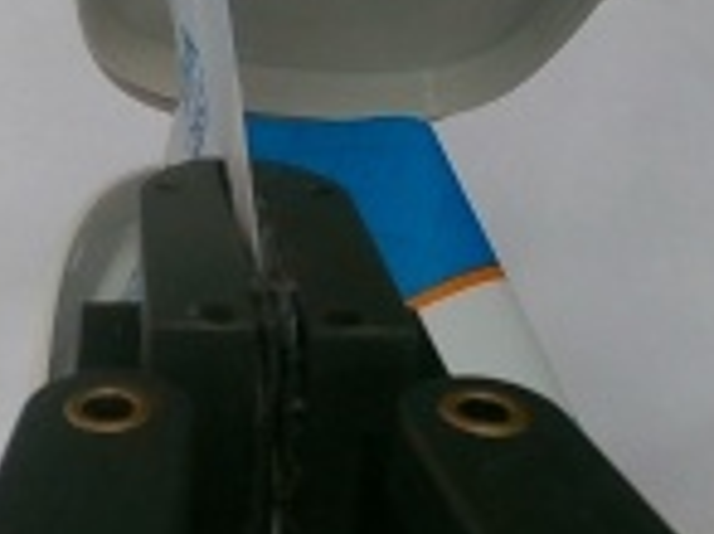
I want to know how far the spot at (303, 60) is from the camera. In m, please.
Around 0.173 meters.
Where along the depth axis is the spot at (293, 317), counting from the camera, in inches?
3.6 inches.
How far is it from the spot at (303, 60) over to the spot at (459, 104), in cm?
Around 2.7 centimeters.
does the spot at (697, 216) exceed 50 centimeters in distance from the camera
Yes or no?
No.
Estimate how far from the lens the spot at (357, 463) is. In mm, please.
Its depth is about 89 millimeters.
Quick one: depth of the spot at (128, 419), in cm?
Around 7.7 centimeters.
